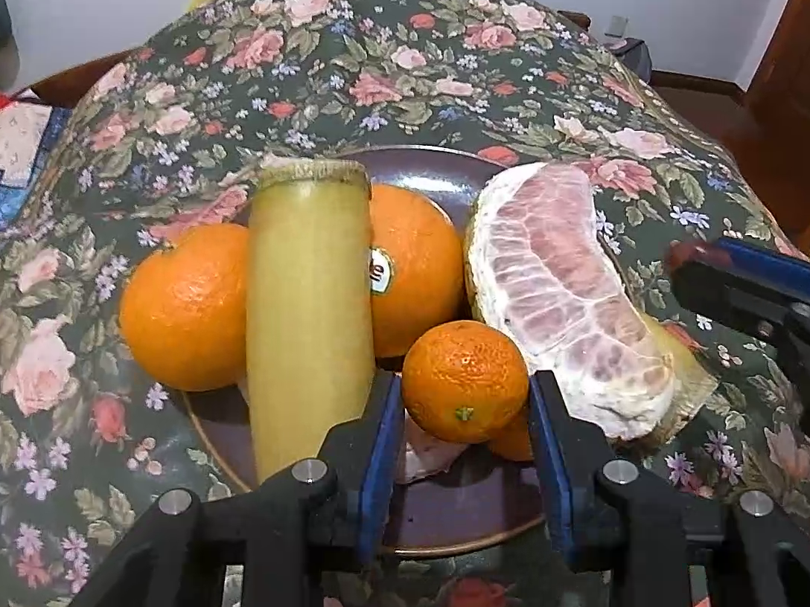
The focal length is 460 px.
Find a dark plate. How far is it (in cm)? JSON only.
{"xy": [467, 515], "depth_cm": 13.8}
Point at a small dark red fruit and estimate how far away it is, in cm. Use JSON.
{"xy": [691, 254], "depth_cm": 13.8}
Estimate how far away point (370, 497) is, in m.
0.07
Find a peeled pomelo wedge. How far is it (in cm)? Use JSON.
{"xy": [564, 295], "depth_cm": 14.0}
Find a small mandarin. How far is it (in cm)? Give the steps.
Pixel: (465, 381)
Opposite edges: (403, 382), (528, 382)
Apparent size = 528 - 403 = 125 px
Actual size ≈ 3.1 cm
Depth = focal length × actual size / apparent size = 460 × 3.1 / 125 = 11.4 cm
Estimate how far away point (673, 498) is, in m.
0.07
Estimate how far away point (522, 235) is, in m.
0.15
